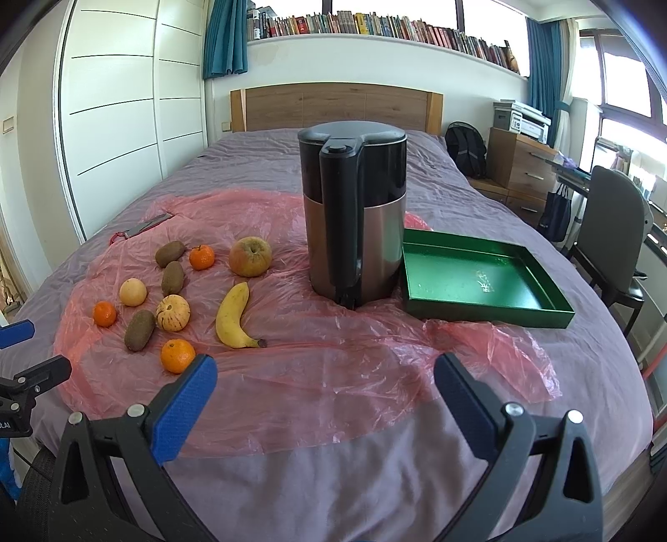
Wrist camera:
- the tall black-and-copper kettle at pixel (354, 221) depth from viewpoint: 9.0 inches
- d(the spot at (417, 478), the spot at (341, 129)): 14.2 inches
- distance from camera to the banana: 12.4 inches
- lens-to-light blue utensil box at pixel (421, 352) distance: light blue utensil box not found
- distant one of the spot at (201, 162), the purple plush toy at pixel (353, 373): no purple plush toy in view
